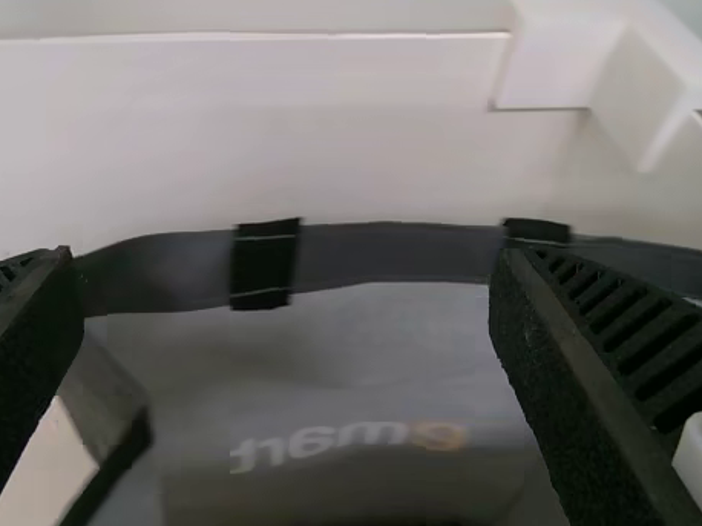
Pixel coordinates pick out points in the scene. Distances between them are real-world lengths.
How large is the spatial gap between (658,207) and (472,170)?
0.422 feet

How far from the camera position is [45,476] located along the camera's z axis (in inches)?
21.74

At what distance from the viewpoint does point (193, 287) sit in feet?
0.750

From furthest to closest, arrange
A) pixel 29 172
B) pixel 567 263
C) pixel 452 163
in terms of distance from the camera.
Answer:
pixel 452 163 → pixel 29 172 → pixel 567 263

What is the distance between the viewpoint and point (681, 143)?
0.322 meters

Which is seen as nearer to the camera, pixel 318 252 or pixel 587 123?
pixel 318 252

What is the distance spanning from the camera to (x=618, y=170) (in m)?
0.378

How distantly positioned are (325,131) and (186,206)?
11.3 centimetres

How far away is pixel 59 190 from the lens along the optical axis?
38.3cm

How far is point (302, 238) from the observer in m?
0.224

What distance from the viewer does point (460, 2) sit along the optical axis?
1.650 feet

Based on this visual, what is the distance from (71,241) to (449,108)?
279 millimetres

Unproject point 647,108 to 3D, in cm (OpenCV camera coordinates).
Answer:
(16.4, -8.6, 33.2)

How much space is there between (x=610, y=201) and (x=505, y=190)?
3.39 inches

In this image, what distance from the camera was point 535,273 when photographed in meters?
0.102

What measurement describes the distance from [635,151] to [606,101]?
1.48 inches

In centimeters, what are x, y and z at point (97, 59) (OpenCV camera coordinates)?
(-13.9, -11.2, 31.7)

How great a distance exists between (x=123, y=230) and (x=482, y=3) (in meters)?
0.351

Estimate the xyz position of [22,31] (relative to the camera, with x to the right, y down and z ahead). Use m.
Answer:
(-0.259, -0.182, 0.451)

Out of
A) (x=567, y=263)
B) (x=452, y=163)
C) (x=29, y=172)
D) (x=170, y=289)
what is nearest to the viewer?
(x=567, y=263)

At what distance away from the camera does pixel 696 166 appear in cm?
31.3

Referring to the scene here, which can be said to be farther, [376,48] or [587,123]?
[587,123]

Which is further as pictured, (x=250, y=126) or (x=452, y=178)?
(x=452, y=178)
